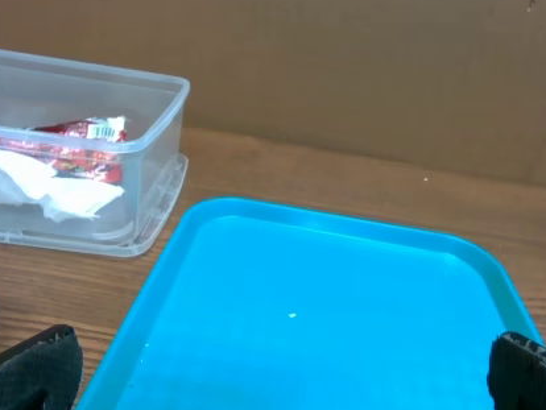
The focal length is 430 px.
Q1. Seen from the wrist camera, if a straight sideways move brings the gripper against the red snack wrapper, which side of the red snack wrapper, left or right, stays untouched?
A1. left

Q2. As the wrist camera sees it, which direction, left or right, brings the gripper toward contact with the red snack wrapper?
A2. left

